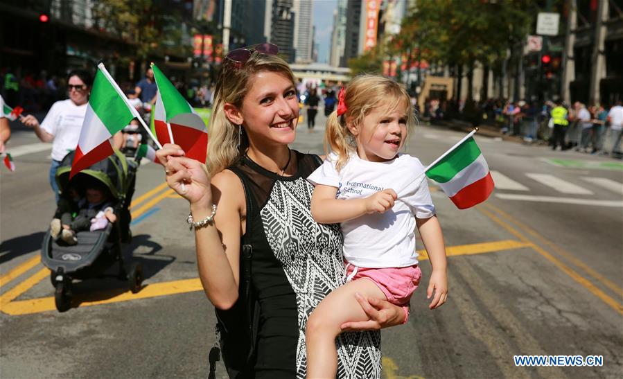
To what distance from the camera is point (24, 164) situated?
619 inches

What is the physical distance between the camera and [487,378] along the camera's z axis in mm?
4938

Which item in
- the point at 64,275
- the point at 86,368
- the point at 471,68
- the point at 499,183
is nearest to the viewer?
the point at 86,368

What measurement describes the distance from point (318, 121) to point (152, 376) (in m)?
35.4

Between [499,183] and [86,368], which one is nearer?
[86,368]

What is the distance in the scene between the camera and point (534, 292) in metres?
7.29

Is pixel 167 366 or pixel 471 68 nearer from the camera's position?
pixel 167 366

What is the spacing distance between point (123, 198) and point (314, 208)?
4.51 m

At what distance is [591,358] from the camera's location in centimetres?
543

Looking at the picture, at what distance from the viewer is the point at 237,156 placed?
2.74 meters

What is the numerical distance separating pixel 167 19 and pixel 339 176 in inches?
2000

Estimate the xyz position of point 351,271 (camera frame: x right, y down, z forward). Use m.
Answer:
(0.16, 0.32, 2.77)

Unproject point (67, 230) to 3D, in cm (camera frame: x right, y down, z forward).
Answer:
(-215, 36, 630)

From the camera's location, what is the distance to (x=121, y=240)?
7.02 metres

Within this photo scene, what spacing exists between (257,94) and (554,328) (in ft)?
14.5

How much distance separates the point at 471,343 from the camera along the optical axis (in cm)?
563

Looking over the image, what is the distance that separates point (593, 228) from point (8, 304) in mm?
8713

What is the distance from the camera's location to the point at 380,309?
8.64 feet

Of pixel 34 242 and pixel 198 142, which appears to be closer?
pixel 198 142

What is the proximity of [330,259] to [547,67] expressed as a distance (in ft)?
99.3

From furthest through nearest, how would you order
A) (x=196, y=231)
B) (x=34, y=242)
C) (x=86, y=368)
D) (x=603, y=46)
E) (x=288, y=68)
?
(x=603, y=46)
(x=34, y=242)
(x=86, y=368)
(x=288, y=68)
(x=196, y=231)

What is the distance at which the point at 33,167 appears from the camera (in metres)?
15.4

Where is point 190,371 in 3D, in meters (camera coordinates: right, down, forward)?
(-0.82, 1.23, 4.85)
